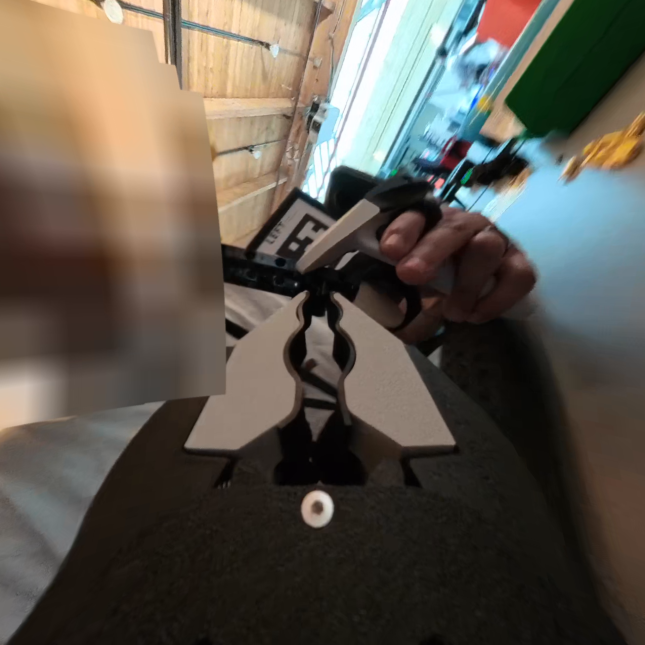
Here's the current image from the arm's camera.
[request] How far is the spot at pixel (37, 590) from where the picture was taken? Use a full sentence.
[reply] The z-distance from the camera to the spot at pixel (37, 590) is 19.4 cm.
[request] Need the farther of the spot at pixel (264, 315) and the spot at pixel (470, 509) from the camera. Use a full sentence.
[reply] From the camera's viewpoint, the farther of the spot at pixel (264, 315) and the spot at pixel (470, 509) is the spot at pixel (264, 315).
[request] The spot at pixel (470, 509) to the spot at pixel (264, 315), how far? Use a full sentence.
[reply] The spot at pixel (264, 315) lies at a distance from the spot at pixel (470, 509) of about 32.0 cm.
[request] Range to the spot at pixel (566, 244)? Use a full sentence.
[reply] The spot at pixel (566, 244) is at a depth of 24.3 cm.
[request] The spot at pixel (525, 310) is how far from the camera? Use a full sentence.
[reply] The estimated depth of the spot at pixel (525, 310) from the camera is 18.8 cm.
